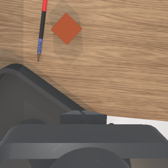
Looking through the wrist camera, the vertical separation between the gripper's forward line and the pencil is 4.2 in up.
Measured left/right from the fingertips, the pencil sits 2.2 in left.
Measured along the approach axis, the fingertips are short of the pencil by 7.1 in.
